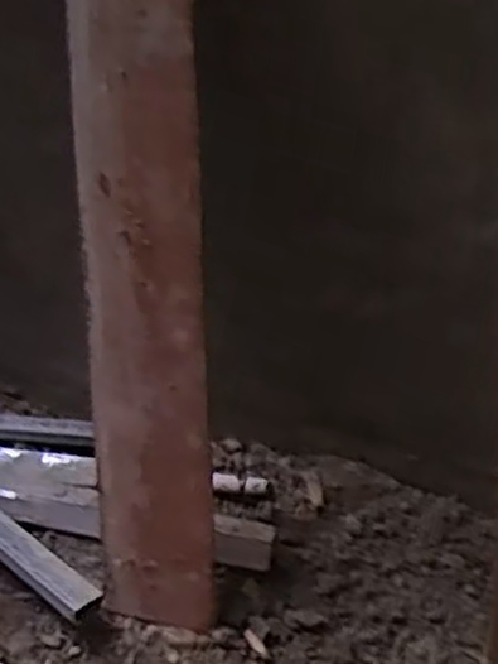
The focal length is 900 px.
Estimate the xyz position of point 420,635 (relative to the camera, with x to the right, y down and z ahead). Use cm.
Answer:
(14.1, 24.9, 77.5)

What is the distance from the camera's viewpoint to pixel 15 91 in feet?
2.986

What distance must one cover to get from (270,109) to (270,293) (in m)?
0.179

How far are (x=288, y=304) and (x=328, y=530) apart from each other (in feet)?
0.709

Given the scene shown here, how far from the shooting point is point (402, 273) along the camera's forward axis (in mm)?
711

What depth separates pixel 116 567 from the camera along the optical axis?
73.5cm

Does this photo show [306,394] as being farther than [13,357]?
No

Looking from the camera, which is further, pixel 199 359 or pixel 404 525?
pixel 404 525

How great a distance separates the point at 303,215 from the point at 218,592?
0.320 meters

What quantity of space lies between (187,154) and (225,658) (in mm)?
395

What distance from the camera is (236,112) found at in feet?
2.198

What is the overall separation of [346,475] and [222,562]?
158mm

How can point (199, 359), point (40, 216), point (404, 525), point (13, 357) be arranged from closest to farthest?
point (199, 359) → point (404, 525) → point (40, 216) → point (13, 357)

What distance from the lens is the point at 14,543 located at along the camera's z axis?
76.0 centimetres

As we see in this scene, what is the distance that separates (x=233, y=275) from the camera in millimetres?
767

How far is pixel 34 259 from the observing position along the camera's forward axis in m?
1.074

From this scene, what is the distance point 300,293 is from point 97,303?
0.204m

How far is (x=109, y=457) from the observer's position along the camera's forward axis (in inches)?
28.37

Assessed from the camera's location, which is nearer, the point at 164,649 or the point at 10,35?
the point at 164,649

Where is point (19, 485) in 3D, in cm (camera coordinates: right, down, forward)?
(-21.9, 14.5, 86.3)

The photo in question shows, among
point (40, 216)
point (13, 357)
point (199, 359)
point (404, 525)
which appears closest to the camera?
point (199, 359)

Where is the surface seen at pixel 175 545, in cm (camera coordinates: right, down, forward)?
(-5.8, 16.6, 71.6)

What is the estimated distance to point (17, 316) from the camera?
1110 millimetres
